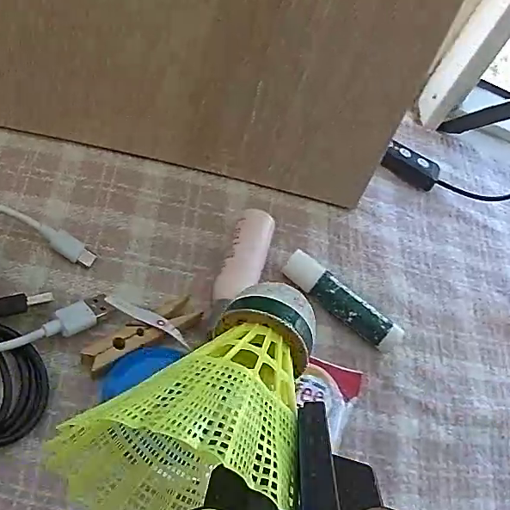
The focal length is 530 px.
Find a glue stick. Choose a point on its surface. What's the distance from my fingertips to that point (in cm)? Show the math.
Where the fingertips would meet: pixel (295, 413), depth ≈ 13.1 cm
Glue stick: pixel (339, 293), depth ≈ 25.7 cm
Ahead = object depth − fingertip depth = 25.7 − 13.1 = 12.6 cm
Right of the fingertips ≈ 2.1 cm
Down from the fingertips ≈ -2.6 cm
Distance = √(ahead² + right² + down²) = √(12.6² + 2.1² + (-2.6)²) = 13.0 cm
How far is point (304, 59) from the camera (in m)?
0.237
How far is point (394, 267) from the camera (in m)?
0.294
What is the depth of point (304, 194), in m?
0.294
